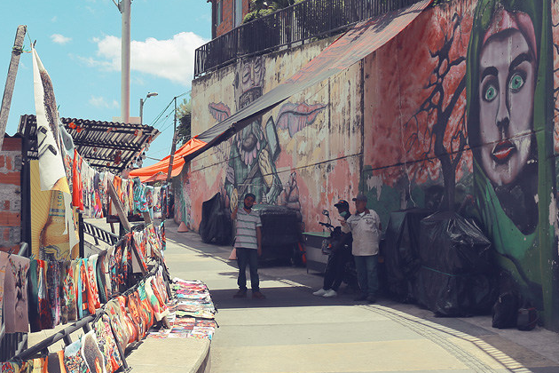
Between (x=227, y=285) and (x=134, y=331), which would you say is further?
(x=227, y=285)

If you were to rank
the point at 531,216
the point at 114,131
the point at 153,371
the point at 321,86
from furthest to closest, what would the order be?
the point at 321,86 → the point at 531,216 → the point at 114,131 → the point at 153,371

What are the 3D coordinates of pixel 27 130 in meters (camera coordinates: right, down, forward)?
(-1.94, -0.44, 5.61)

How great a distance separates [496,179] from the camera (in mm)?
10603

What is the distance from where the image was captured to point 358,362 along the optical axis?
7946mm

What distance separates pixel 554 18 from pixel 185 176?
70.8 feet

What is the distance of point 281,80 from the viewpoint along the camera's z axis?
20276 millimetres

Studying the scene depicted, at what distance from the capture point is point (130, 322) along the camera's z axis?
6573 millimetres

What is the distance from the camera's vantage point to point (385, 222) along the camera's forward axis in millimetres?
14143

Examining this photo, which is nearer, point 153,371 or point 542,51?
point 153,371

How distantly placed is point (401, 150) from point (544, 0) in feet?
14.7

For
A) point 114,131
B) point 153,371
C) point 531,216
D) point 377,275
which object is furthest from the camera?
point 377,275

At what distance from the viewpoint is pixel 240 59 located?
23.3m

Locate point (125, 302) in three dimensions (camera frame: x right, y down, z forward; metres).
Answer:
(-1.39, 1.05, 6.61)

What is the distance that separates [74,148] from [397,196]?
9.48 metres

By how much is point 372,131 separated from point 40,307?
35.9 ft

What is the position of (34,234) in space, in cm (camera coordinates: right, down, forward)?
(-161, 31, 475)

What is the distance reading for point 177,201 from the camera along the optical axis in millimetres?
31200

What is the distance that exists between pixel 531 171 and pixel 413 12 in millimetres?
4384

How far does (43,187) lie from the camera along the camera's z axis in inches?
158

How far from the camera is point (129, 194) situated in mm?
8592

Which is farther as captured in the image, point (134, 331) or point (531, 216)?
point (531, 216)

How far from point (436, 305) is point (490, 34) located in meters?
3.88
